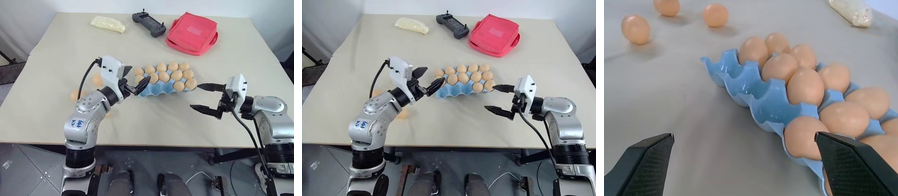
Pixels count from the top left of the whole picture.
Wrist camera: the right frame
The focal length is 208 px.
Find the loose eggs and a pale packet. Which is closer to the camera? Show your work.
Loose eggs: at (636, 28), depth ≈ 29.1 cm
Pale packet: at (851, 9), depth ≈ 52.3 cm
Depths: 29.1 < 52.3
Answer: loose eggs
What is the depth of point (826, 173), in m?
0.094
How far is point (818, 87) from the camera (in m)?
0.226
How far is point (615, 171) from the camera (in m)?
0.064
